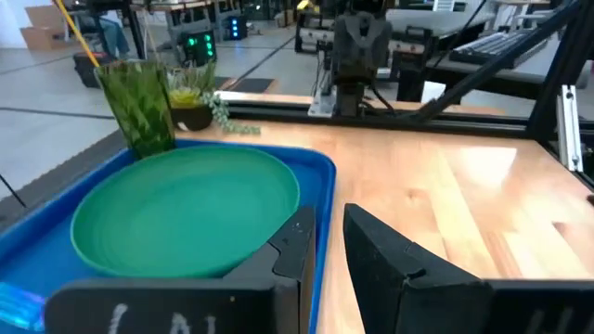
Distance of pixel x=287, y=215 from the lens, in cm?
Around 35.5 cm.

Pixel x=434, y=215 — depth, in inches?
Roughly 15.1 in from the viewpoint.

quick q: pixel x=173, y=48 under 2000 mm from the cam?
No

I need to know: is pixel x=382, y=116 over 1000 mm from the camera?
No

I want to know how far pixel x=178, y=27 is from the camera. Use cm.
Approximately 431.7 cm.

